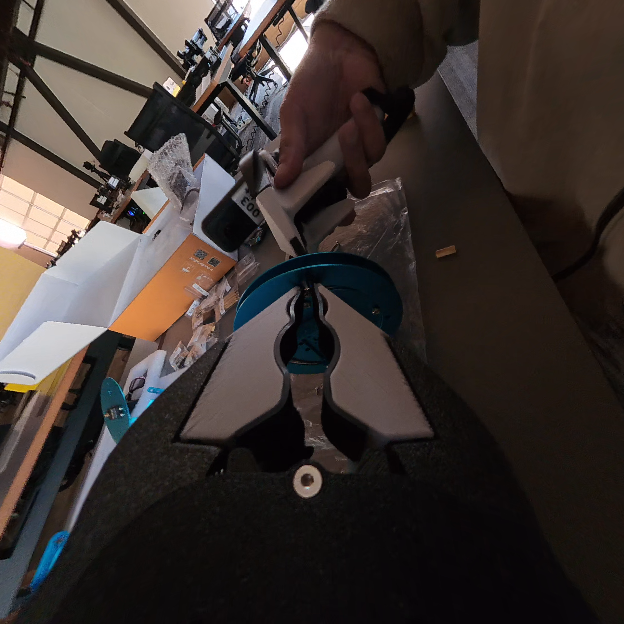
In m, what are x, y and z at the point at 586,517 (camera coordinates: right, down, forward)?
(0.128, 0.096, 0.123)

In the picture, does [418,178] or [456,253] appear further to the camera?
[418,178]

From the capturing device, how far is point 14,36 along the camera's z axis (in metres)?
4.133

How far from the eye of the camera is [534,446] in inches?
5.61

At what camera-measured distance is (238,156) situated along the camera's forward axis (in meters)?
2.103

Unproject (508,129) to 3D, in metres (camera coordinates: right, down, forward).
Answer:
(0.140, -0.131, 0.188)

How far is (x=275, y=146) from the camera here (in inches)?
24.04

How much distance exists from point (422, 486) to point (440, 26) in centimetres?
31.7

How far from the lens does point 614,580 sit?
4.39 inches

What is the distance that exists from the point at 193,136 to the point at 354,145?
7.560ft

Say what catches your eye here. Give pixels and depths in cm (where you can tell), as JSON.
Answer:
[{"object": "clear plastic bag", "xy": [388, 229]}, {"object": "grey table", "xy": [489, 337], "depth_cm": 17.6}]

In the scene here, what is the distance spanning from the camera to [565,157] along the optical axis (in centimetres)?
15.5

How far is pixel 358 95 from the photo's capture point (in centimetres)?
19.9

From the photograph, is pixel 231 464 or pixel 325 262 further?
pixel 325 262

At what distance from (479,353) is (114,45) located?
7.064 meters

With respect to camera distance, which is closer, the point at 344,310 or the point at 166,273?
the point at 344,310

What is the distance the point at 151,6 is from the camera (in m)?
4.037

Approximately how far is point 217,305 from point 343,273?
0.340m
